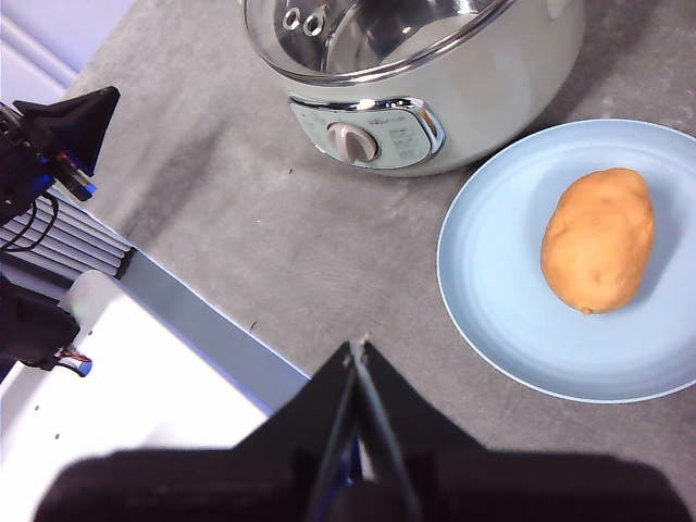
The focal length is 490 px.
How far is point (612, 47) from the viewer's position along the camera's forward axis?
40.2 cm

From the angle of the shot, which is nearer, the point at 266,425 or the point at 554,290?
the point at 266,425

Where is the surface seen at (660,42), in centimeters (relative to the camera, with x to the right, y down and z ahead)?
(23.9, -17.1, 38.6)

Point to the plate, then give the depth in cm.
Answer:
(491,305), 35.6 cm

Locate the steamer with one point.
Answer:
[511,87]

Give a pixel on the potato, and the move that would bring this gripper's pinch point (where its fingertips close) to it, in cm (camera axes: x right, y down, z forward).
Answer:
(599, 239), offset (14.3, -3.7, 15.5)

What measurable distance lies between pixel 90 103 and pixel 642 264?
0.45m

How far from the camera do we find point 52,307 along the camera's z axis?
52.6cm

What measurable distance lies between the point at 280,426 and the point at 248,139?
19.39 inches

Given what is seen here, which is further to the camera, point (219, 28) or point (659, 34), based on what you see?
point (219, 28)

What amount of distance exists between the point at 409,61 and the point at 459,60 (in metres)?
0.03

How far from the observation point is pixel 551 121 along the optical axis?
0.40m

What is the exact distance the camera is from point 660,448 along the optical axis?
288 mm

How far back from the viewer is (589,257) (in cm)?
29.0

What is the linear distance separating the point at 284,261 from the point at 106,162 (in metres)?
0.34

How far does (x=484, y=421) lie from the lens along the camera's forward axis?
1.093 ft

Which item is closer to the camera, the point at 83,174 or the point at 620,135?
the point at 620,135

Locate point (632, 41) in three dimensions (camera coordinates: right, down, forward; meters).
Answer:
(0.222, -0.176, 0.397)

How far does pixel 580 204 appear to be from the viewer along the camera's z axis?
0.995ft

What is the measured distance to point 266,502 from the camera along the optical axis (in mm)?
53
